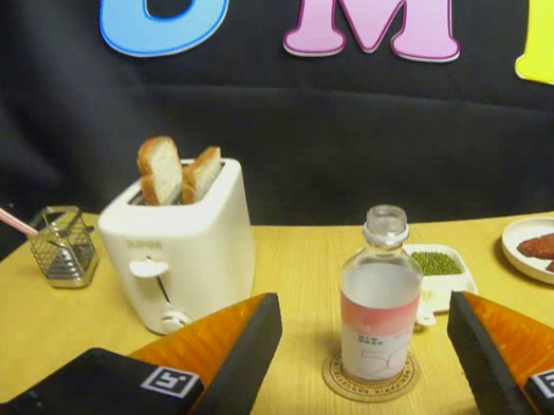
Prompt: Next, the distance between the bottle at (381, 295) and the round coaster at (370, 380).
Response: Just about 126 mm.

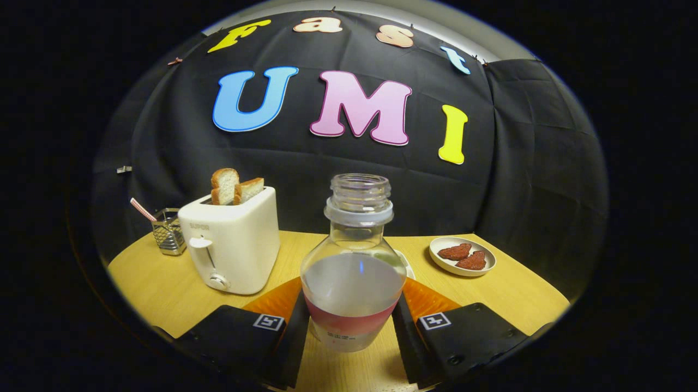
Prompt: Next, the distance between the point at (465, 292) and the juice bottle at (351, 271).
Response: Just about 351 mm.

